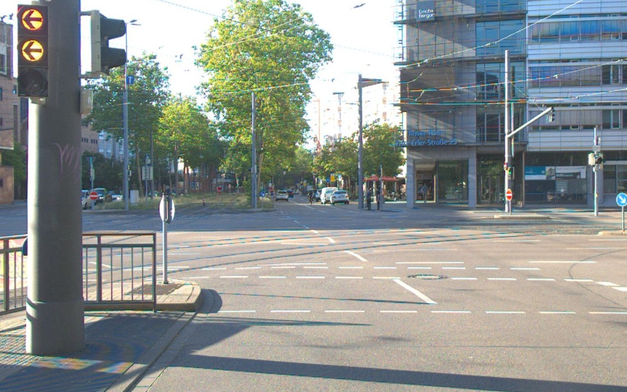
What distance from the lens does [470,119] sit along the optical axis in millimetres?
62613

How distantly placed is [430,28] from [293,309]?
56.5m

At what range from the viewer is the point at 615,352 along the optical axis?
7.51 meters

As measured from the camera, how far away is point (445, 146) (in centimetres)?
6338

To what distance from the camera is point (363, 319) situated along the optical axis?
9420mm

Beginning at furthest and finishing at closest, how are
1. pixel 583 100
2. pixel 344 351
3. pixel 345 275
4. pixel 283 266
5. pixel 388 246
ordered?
1. pixel 583 100
2. pixel 388 246
3. pixel 283 266
4. pixel 345 275
5. pixel 344 351

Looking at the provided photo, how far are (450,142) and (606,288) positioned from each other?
164ft

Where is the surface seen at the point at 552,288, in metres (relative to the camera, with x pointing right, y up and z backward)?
(3.87, -1.43, -12.53)

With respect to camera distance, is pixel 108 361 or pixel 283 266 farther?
pixel 283 266

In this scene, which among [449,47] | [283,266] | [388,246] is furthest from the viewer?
[449,47]

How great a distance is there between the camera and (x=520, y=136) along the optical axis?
60.6 metres

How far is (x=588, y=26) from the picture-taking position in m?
59.2

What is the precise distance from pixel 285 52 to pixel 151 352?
5869 cm

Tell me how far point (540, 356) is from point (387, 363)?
1.50m

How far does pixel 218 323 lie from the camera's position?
923cm

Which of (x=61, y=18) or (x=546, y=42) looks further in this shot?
(x=546, y=42)

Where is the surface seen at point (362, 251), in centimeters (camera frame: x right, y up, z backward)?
(129, -137, -2021)

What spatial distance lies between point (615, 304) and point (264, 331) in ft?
17.3

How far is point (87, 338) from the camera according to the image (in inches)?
316

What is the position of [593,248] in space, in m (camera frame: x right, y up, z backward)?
(7.33, -1.31, -20.19)

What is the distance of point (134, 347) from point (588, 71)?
57.4 metres

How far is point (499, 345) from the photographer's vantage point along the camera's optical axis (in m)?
7.84

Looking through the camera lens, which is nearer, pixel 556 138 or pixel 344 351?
pixel 344 351
